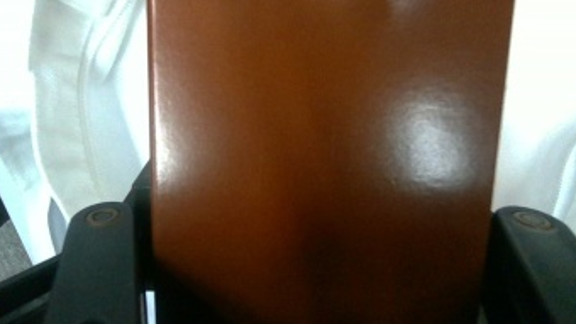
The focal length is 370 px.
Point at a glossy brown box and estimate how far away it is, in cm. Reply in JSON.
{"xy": [329, 128], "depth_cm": 6.6}
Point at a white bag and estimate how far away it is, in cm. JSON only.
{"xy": [83, 102], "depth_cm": 17.2}
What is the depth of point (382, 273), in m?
0.07
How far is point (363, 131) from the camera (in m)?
0.07
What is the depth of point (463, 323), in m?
0.07
